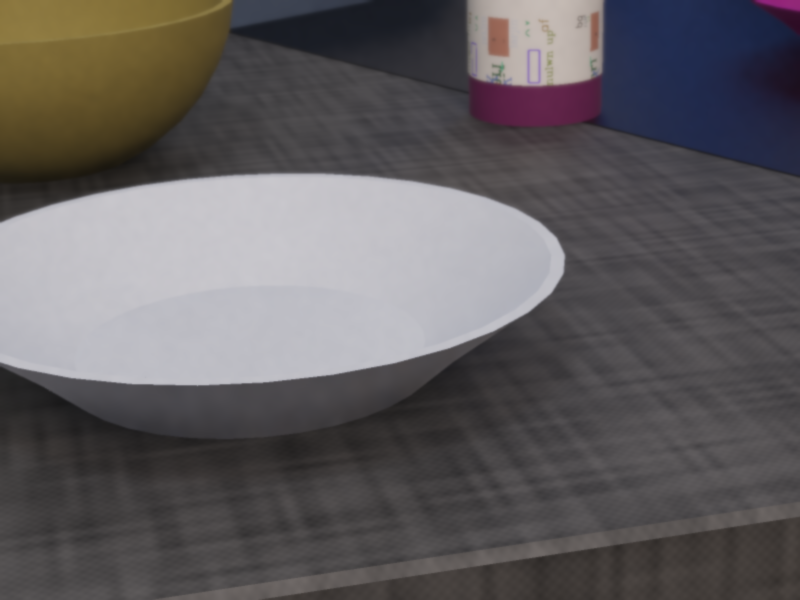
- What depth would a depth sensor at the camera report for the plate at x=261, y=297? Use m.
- Roughly 0.404 meters from the viewpoint.
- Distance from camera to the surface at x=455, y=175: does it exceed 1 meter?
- No
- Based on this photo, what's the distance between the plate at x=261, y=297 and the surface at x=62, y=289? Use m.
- Roughly 0.049 meters.
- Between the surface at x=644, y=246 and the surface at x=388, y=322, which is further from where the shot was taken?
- The surface at x=644, y=246 is further.
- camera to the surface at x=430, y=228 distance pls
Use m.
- Roughly 0.409 meters from the viewpoint.
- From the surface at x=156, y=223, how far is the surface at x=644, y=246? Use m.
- About 0.135 meters, straight-line.
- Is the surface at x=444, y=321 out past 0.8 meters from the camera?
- No
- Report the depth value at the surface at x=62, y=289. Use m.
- 0.393 meters from the camera.
